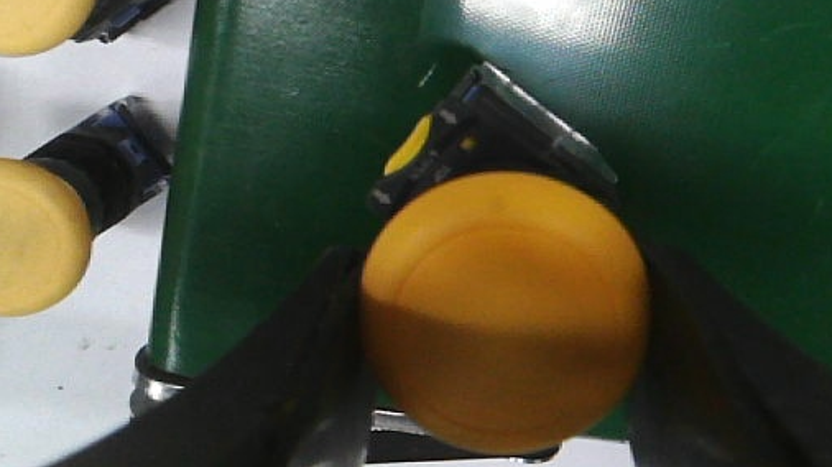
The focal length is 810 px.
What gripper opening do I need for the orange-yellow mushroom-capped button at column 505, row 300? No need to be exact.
About 4 cm.
